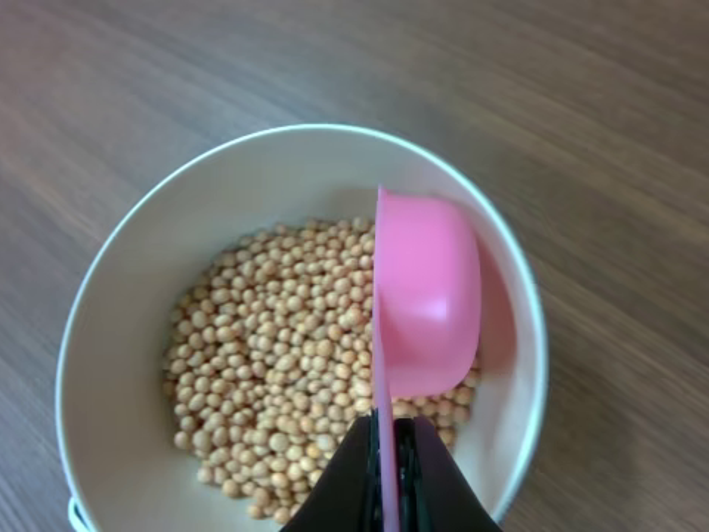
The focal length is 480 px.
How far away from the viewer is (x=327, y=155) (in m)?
0.194

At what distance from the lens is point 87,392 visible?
0.592ft

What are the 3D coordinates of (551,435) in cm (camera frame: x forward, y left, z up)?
(22.5, -9.6, -8.2)

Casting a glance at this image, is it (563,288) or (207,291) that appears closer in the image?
(207,291)

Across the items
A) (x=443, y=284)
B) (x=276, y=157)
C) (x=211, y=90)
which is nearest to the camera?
(x=443, y=284)

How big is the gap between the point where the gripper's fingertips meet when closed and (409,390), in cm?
5.8

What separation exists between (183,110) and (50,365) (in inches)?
7.25

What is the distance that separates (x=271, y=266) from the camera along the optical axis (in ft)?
0.708

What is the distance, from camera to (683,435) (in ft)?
0.693

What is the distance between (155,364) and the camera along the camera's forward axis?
0.685 ft

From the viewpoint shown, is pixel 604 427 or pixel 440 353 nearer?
pixel 440 353

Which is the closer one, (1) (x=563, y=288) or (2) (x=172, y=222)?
(2) (x=172, y=222)

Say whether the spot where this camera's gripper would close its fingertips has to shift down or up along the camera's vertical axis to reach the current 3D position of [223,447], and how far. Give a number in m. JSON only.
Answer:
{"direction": "down", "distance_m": 0.038}

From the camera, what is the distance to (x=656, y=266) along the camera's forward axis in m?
0.237

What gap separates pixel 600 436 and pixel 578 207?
121 mm

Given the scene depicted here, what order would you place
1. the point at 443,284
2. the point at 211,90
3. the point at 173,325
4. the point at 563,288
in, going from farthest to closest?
the point at 211,90, the point at 563,288, the point at 173,325, the point at 443,284

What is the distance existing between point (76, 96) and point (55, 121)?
24 millimetres

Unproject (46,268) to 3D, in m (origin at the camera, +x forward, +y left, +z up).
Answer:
(0.324, 0.198, -0.001)

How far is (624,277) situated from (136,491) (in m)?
0.239

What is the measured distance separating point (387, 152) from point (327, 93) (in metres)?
0.159

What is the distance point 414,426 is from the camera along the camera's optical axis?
85 mm

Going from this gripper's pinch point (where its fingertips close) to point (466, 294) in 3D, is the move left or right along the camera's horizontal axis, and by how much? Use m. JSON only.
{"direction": "right", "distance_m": 0.026}

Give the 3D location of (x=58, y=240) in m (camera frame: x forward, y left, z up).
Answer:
(0.329, 0.193, 0.017)

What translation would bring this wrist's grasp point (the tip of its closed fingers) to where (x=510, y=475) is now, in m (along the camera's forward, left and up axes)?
(0.039, -0.037, -0.025)

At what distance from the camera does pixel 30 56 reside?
393mm

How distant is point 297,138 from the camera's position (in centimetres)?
18.8

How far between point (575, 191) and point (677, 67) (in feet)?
0.341
